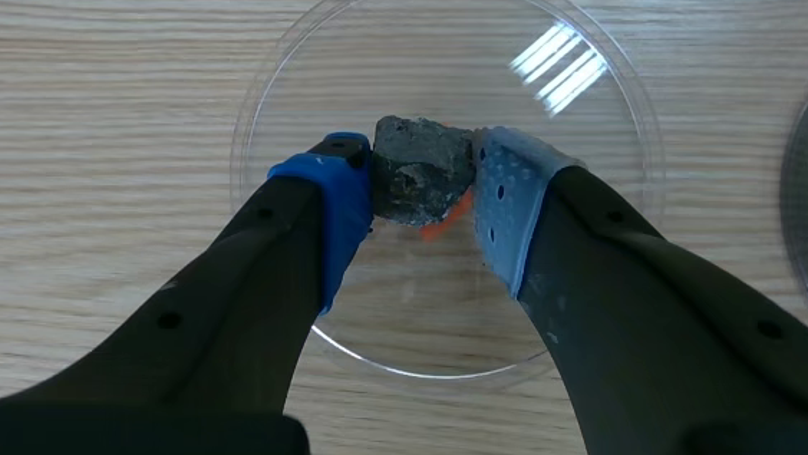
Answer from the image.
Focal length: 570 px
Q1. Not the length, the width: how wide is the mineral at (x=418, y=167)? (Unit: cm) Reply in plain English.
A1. The real-world width of the mineral at (x=418, y=167) is close to 2.5 centimeters.

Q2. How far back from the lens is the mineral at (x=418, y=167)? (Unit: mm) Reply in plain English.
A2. In this image, the depth of the mineral at (x=418, y=167) is roughly 136 millimeters.

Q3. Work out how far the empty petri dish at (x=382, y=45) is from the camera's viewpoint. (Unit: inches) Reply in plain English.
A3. Seen from the camera, the empty petri dish at (x=382, y=45) lies at a depth of 5.4 inches.

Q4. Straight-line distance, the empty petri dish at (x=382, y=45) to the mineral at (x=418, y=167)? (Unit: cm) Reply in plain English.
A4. The 3D distance between the empty petri dish at (x=382, y=45) and the mineral at (x=418, y=167) comes to 3.1 centimeters.

